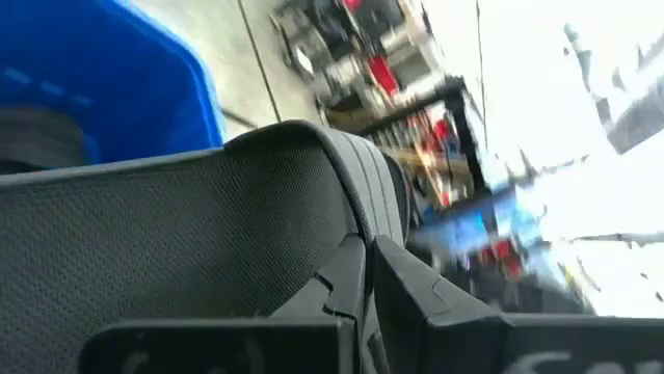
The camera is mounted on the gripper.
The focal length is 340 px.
Of the surface at (285,247) and the surface at (87,130), the one in front from the camera's view is the surface at (285,247).
Looking at the surface at (642,167) and the surface at (109,214), the one further back is the surface at (642,167).
The camera is separated from the surface at (477,350) by 1.6 in.
The surface at (454,50) sits 157.2 in from the camera.
